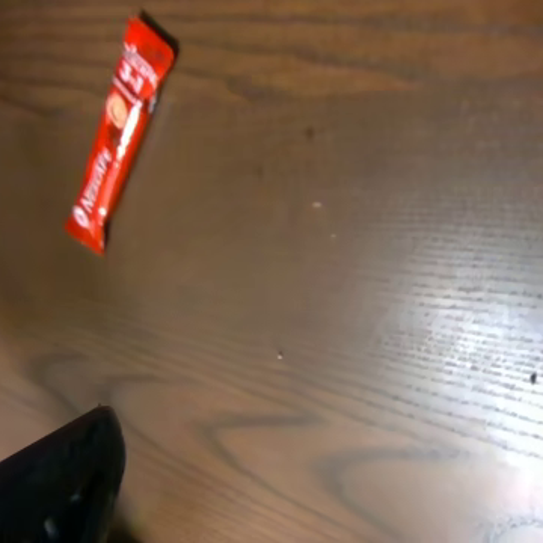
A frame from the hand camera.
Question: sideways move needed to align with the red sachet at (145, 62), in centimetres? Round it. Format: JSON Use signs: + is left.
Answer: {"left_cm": 11}

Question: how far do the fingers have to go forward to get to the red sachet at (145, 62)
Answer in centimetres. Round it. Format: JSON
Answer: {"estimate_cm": 21}

